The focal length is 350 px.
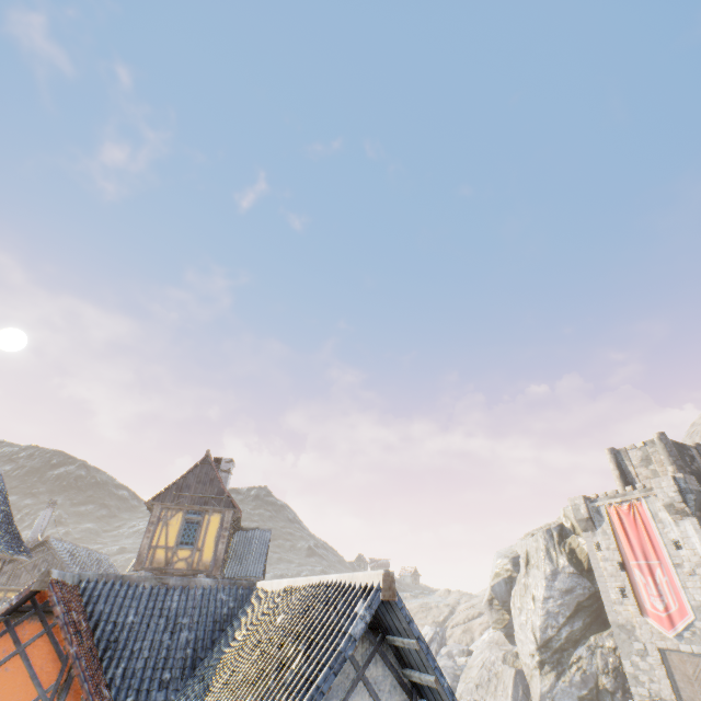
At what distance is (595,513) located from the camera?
31.5 meters

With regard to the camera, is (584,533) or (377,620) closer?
(377,620)

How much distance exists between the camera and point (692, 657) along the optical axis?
77.9ft

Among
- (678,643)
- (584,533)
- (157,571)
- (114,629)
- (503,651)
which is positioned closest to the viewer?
(114,629)

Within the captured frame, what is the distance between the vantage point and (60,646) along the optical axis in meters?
6.54

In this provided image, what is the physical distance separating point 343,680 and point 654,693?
35.8 meters

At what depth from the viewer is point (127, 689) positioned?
725cm

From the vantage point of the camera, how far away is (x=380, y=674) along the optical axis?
188 inches

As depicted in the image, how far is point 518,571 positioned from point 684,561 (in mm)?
19044

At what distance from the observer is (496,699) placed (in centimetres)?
3450

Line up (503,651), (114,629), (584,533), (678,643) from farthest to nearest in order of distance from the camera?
(503,651)
(584,533)
(678,643)
(114,629)

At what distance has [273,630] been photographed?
6.13m

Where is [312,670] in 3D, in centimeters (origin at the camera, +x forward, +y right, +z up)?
(412, -44, -376)

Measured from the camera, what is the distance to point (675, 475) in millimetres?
27047

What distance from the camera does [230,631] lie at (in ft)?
27.7

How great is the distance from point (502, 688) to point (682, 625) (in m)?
19.6

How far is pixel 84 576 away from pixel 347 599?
8137 mm

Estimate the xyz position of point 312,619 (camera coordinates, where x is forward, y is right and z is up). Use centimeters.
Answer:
(518, -56, -398)

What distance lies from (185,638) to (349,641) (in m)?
6.90

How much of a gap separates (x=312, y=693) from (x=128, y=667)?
6716 millimetres

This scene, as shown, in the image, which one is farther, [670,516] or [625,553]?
[625,553]

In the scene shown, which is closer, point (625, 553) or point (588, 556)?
point (625, 553)

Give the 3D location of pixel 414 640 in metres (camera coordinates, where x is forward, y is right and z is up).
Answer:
(4.46, 0.82, -3.69)
